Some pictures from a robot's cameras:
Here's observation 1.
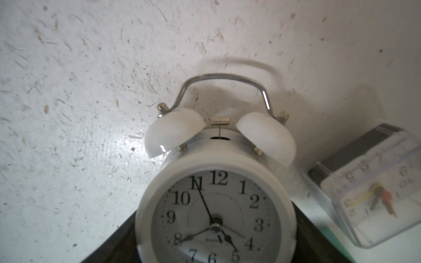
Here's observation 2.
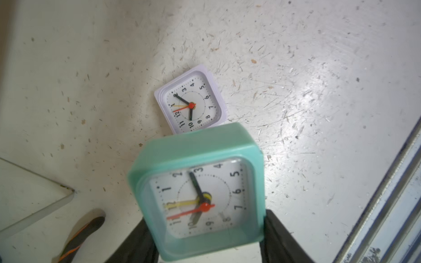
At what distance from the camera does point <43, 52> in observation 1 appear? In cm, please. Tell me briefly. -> Estimated at 10.1cm.
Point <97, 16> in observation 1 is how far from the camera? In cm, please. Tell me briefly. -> It's roughly 9.6cm from the lens.
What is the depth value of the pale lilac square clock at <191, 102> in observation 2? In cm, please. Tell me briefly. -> The depth is 15.5cm.
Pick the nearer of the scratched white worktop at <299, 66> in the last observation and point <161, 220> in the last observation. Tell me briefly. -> It looks like point <161, 220> in the last observation is nearer.
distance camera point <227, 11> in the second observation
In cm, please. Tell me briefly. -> Depth: 16.9cm.
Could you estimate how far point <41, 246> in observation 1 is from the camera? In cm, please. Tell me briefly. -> Approximately 13.3cm.
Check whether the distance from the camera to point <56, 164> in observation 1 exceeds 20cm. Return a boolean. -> false
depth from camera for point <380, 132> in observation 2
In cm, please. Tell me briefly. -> 17.0cm.
